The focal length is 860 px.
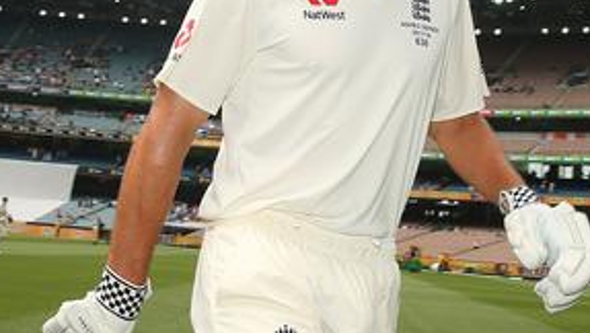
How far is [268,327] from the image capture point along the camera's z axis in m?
2.08

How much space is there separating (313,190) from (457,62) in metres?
0.92

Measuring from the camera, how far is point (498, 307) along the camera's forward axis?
19.6m

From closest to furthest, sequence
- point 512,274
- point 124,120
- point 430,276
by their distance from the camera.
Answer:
point 430,276
point 512,274
point 124,120

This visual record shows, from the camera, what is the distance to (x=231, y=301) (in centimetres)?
218

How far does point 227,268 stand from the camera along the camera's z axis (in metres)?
2.24

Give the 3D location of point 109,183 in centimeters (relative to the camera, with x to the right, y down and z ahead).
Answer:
(-1298, 118, 6297)

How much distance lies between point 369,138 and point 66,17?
226ft

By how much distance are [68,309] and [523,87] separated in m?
57.1

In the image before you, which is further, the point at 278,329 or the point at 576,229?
the point at 576,229

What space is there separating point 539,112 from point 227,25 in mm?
53344

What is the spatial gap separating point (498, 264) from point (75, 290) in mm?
30949

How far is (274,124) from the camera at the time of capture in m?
2.38

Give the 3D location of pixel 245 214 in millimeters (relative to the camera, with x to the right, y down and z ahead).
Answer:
(-131, 130, 2390)

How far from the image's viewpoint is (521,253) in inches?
101

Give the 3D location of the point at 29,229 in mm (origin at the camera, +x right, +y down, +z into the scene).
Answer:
(-14658, 3438, 50132)

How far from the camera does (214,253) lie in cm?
234

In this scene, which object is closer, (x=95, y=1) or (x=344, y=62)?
(x=344, y=62)

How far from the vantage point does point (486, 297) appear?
23.2 metres

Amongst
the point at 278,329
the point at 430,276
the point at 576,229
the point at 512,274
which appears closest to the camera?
the point at 278,329

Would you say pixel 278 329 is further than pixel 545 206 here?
No

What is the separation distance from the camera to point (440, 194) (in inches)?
2117

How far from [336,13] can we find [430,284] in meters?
26.4
